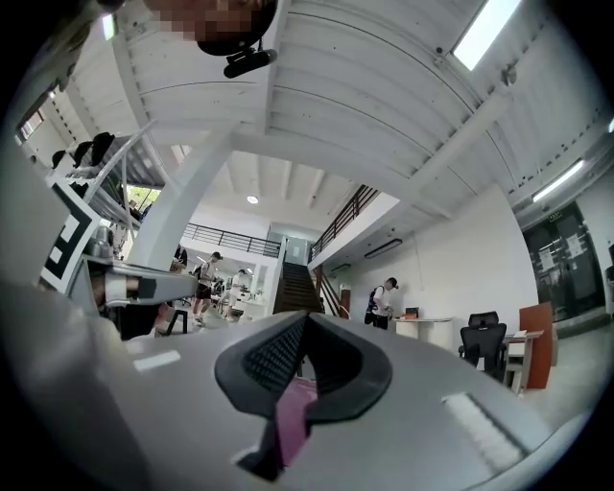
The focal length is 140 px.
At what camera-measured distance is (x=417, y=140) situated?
123.1 centimetres

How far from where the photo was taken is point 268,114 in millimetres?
1155

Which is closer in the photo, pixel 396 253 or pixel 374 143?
pixel 374 143

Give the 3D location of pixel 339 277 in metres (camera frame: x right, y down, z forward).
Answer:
(1.034, 1.356, 5.184)

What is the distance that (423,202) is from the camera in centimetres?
178.9

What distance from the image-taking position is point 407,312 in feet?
7.68

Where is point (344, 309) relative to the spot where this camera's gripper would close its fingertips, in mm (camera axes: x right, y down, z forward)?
(681, 1316, 2578)

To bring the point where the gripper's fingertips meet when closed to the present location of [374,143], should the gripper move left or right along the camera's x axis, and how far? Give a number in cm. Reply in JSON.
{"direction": "right", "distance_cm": 74.5}

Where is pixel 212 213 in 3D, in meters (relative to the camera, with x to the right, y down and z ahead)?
(-4.581, -1.288, 5.852)

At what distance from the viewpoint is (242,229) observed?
5998 millimetres

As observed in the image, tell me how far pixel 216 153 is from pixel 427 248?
3641 mm

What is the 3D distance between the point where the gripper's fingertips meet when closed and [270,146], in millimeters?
1713

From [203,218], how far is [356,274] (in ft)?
22.52

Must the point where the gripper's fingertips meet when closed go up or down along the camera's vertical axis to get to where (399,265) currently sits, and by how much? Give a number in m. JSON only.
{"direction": "down", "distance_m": 0.516}

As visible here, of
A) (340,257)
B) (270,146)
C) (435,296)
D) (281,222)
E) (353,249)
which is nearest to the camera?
(270,146)

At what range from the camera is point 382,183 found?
165.3cm

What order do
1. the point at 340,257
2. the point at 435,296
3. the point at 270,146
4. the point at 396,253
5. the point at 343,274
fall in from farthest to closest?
the point at 343,274 > the point at 340,257 > the point at 396,253 > the point at 435,296 > the point at 270,146

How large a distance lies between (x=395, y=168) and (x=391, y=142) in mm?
399

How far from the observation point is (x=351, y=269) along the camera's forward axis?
16.080 feet

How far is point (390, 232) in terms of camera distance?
3018 millimetres

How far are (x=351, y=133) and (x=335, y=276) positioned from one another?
468.3cm

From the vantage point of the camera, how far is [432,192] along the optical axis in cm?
180.0

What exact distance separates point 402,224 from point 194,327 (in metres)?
4.81

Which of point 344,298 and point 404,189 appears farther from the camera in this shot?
point 344,298

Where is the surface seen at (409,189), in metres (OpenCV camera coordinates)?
(1.331, -0.704, 1.675)

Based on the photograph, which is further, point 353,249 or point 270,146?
point 353,249

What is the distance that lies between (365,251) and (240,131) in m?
3.94
